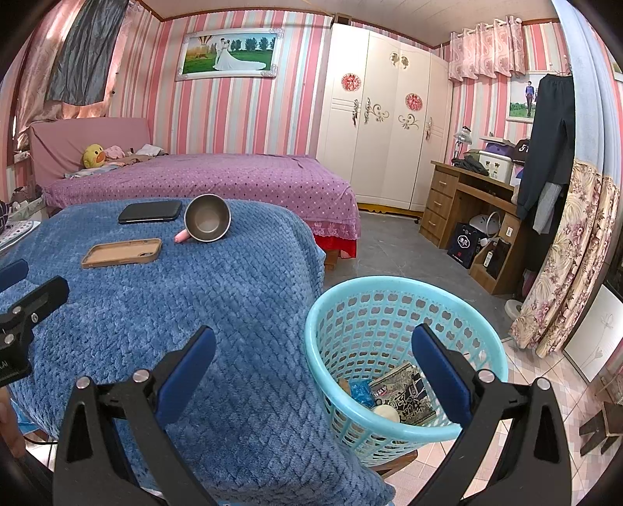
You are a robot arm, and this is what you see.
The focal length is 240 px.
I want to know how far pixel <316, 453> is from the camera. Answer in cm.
13.3 cm.

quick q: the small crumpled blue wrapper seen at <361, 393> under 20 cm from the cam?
No.

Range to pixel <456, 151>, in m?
2.061 m.

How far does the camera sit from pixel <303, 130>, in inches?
107.9 in.

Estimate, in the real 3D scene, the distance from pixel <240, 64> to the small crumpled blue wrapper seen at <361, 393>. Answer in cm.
334.9 cm.

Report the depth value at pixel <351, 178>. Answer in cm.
248.8 cm.

